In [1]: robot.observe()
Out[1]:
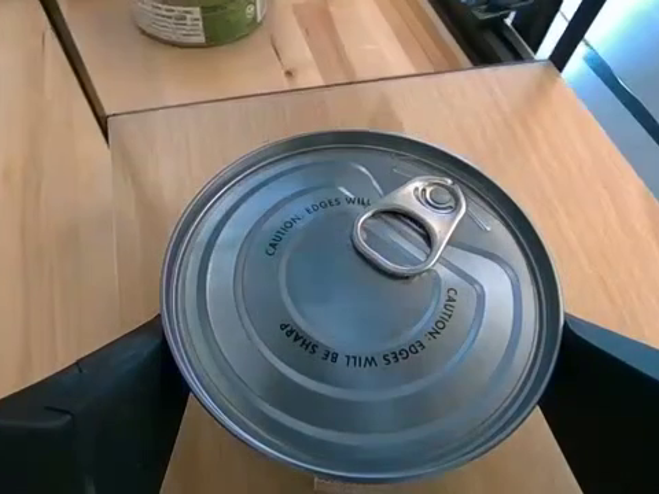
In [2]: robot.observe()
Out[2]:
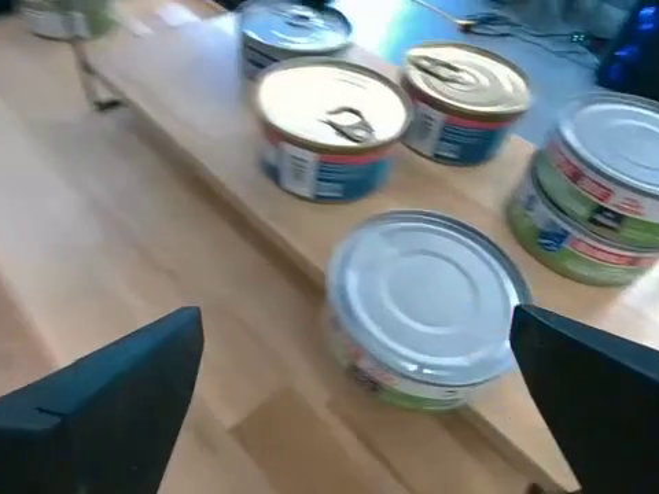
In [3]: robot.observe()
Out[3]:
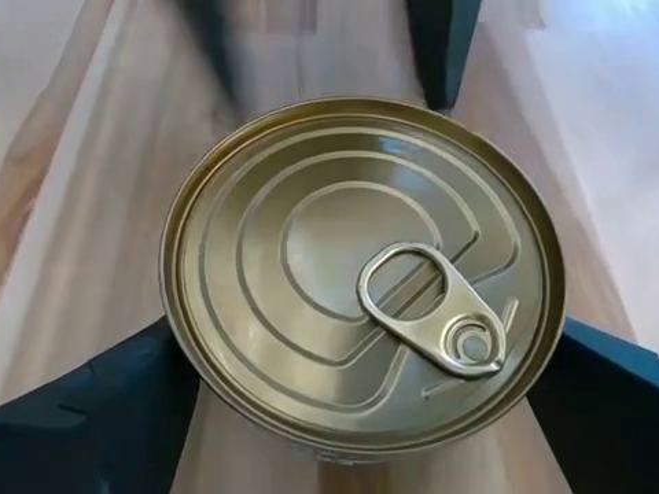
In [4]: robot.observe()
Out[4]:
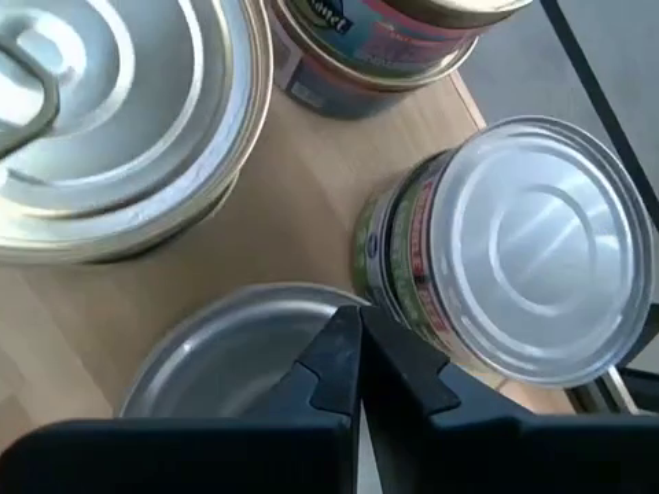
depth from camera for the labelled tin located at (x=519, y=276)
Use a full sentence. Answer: In this image, the depth of the labelled tin located at (x=519, y=276) is roughly 15 cm.
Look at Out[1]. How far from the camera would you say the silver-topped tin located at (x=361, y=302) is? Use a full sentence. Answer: Relative to the camera, the silver-topped tin located at (x=361, y=302) sits at a depth of 8 cm.
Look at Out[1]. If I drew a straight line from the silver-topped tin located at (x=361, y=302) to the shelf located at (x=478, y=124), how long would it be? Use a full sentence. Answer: The real-world distance between the silver-topped tin located at (x=361, y=302) and the shelf located at (x=478, y=124) is approximately 13 cm.
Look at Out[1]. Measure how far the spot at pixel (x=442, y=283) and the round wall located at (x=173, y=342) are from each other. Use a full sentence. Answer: The distance of the spot at pixel (x=442, y=283) from the round wall located at (x=173, y=342) is about 5 cm.
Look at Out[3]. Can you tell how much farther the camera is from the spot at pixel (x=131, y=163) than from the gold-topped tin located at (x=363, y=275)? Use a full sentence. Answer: Seen from the camera, the spot at pixel (x=131, y=163) lies further off than the gold-topped tin located at (x=363, y=275) by about 6 cm.
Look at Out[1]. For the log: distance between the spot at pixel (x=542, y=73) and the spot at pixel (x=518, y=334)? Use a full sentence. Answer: Measured in 3D, the distance from the spot at pixel (x=542, y=73) to the spot at pixel (x=518, y=334) is 17 cm.
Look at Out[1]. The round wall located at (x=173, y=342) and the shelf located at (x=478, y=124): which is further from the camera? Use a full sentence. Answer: As for the round wall located at (x=173, y=342) and the shelf located at (x=478, y=124), the farther away is the shelf.
